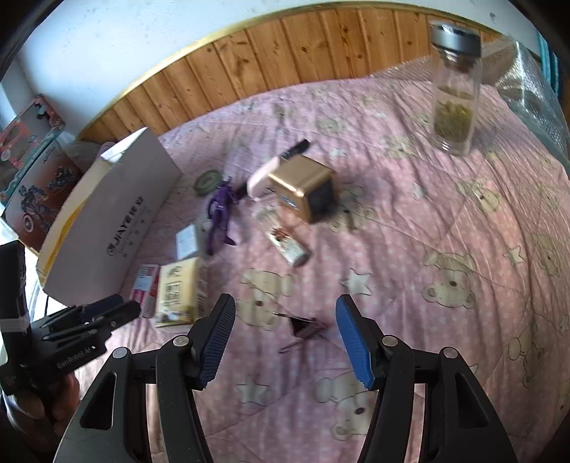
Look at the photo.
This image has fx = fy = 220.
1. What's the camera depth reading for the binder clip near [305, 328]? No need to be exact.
0.17 m
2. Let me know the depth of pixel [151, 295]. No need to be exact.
0.22 m
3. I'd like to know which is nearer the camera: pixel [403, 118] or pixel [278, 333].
Pixel [278, 333]
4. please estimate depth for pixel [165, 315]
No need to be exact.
0.18 m
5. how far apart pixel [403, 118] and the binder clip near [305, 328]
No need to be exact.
0.35 m
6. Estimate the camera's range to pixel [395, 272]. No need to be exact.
0.17 m
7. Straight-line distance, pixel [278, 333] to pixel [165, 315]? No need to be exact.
0.11 m
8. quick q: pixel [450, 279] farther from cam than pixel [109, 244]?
No
